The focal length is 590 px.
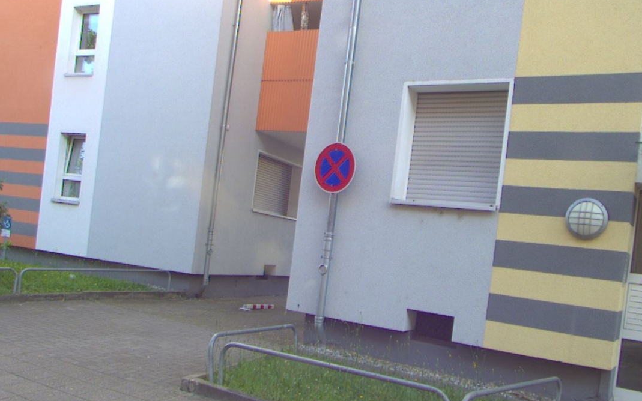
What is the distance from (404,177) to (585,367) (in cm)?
285

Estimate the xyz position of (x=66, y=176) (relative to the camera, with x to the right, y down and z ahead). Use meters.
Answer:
(-5.88, -0.51, 14.02)

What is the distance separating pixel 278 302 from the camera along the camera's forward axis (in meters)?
13.5

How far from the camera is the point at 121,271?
1281cm

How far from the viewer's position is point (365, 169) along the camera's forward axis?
23.5ft

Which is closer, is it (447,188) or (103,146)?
(447,188)

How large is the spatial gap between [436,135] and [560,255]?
204 cm

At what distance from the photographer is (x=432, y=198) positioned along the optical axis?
6996 millimetres

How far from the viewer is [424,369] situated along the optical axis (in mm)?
6609

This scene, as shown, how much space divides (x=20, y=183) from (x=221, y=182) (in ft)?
17.6

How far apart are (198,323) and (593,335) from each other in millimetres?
5814

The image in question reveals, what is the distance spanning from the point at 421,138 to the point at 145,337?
4250mm

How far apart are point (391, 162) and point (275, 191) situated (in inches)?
326

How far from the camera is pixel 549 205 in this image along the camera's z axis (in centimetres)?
601

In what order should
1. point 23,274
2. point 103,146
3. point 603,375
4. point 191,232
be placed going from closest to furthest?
1. point 603,375
2. point 23,274
3. point 191,232
4. point 103,146

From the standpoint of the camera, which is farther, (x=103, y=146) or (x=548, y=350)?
(x=103, y=146)

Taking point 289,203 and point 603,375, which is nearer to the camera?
point 603,375

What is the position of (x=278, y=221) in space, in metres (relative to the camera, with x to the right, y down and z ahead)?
(-1.02, 0.53, 14.73)

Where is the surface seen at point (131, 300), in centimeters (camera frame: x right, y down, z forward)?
(-348, 178, 1088)

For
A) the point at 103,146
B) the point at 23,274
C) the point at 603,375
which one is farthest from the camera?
the point at 103,146

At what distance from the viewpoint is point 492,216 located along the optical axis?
630 cm

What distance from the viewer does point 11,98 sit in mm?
14849

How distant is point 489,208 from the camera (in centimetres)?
628
